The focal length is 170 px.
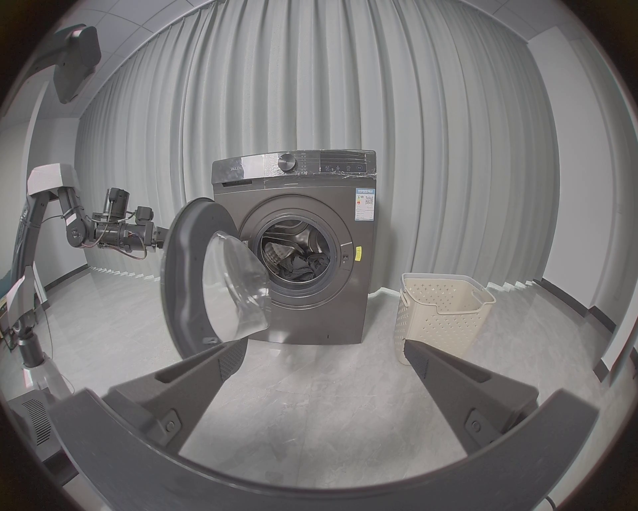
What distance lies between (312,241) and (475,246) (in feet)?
3.979

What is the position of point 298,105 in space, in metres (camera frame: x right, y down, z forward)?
(-0.131, -0.955, 0.884)

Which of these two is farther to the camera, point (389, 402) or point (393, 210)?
point (393, 210)

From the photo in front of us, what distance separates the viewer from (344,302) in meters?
0.695

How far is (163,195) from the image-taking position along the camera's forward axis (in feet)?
3.630

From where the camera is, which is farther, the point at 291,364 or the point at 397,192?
the point at 397,192

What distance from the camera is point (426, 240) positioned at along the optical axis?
1.066 metres

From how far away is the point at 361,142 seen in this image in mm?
932

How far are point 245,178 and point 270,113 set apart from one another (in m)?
0.737

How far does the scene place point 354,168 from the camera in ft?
1.705

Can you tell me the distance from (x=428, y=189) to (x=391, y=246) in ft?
1.497

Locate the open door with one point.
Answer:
(200, 279)

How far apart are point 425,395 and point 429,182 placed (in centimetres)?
115.3

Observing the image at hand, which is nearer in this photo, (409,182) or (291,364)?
(291,364)

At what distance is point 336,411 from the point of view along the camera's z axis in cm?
48.3

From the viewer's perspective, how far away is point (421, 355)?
82mm

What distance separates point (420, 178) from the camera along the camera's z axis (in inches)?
36.74

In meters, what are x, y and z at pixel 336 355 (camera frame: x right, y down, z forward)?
(0.084, 0.468, 0.735)
